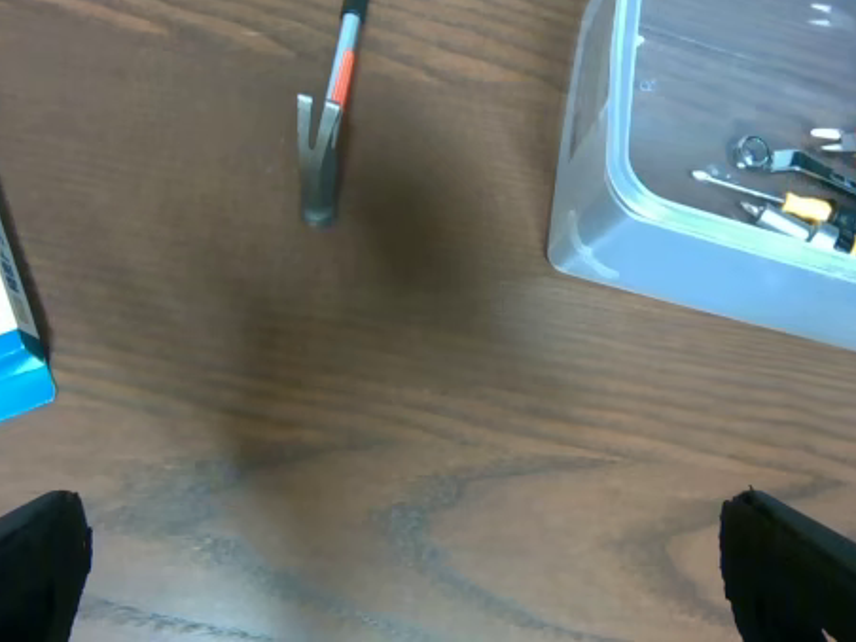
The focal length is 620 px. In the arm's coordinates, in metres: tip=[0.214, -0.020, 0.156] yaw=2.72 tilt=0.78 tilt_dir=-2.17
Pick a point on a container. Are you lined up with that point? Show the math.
Container: at (773, 48)
Spot straight below the gripper: (349, 502)
Gap right in the image ≈ 0.236 m
Gap up in the image ≈ 0.257 m
Image right, in the arm's axes = (cos(yaw), sin(yaw)) = (cos(2.72), sin(2.72)) = (-0.912, 0.409)
Image up, in the arm's axes = (-sin(yaw), cos(yaw)) = (-0.409, -0.912)
Move = gap right × image right + gap up × image up = 0.236 × (-0.912, 0.409) + 0.257 × (-0.409, -0.912) = (-0.320, -0.138) m
New position = tip + move = (0.214, -0.020) + (-0.320, -0.138) = (-0.106, -0.158) m
Length of the move = √((-0.320)² + (-0.138)²) = 0.348 m
Lined up (within 0.02 m)? 0.348 ≥ 0.02, so no
